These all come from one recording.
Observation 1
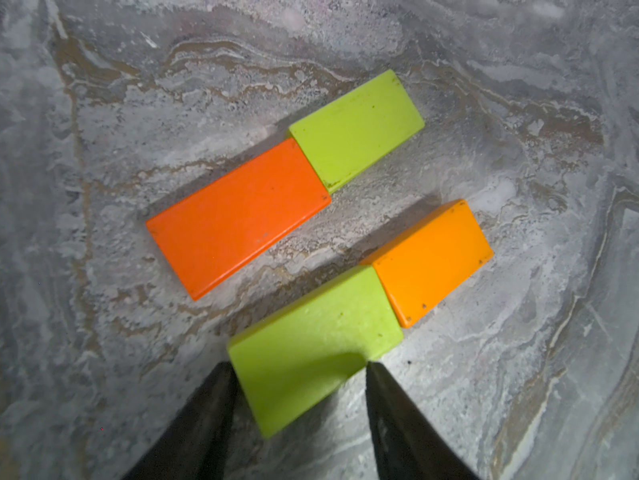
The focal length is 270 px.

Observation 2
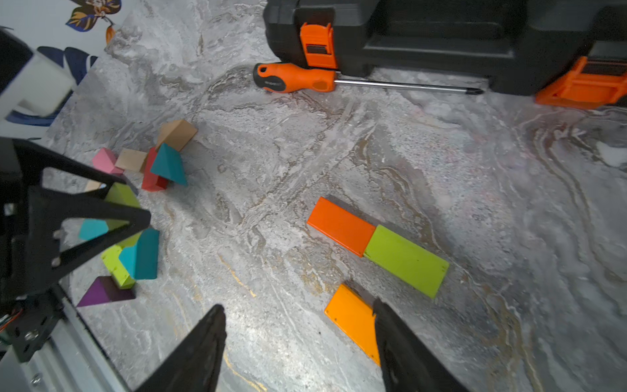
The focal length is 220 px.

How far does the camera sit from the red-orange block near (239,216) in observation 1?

9.0 cm.

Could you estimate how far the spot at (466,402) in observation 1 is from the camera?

12.5 cm.

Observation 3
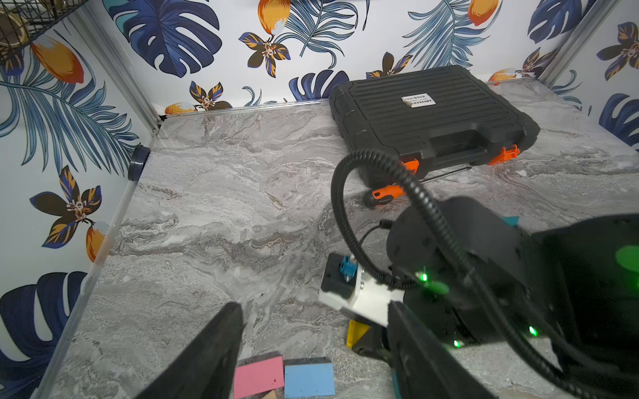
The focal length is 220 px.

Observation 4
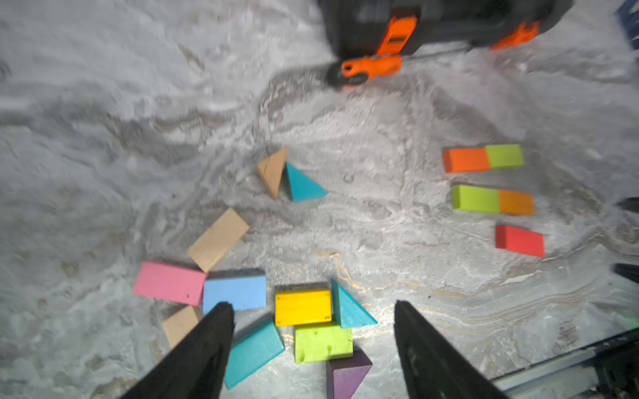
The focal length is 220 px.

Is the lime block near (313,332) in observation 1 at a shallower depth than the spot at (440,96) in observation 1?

Yes.

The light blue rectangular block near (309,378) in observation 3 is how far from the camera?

27.3 cm.

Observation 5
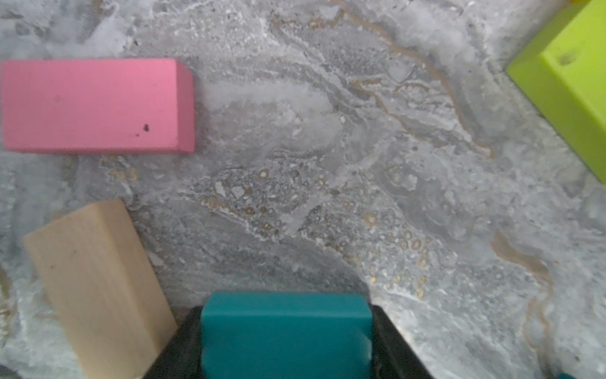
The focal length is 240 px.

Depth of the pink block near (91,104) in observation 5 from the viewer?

7.5 cm.

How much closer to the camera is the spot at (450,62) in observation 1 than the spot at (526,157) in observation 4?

19.6 cm.

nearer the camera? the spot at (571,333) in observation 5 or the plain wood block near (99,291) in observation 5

The plain wood block near (99,291) in observation 5.

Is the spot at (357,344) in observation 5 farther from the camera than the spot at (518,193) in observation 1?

No.

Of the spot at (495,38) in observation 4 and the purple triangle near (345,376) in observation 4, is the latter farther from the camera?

No.

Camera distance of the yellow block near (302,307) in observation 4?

23.4 cm.

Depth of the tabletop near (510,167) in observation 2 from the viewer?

20.7 cm.

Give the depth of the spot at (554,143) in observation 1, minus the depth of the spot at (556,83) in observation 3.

-51.8 cm.

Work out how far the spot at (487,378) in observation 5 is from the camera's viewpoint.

10.3 cm.

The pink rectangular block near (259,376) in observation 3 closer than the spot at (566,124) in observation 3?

Yes.

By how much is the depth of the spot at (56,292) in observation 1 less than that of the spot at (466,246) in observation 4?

21.5 cm.

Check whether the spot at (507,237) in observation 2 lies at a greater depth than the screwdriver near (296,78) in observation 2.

No.

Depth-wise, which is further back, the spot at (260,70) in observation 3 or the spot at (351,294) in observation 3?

The spot at (260,70) in observation 3.

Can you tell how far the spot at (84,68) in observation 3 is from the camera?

43.8 cm.

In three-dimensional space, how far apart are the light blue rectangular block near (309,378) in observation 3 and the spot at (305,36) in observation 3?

63.8 cm.

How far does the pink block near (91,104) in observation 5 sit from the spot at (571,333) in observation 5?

19.7 cm.

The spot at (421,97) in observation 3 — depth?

49.9 cm.

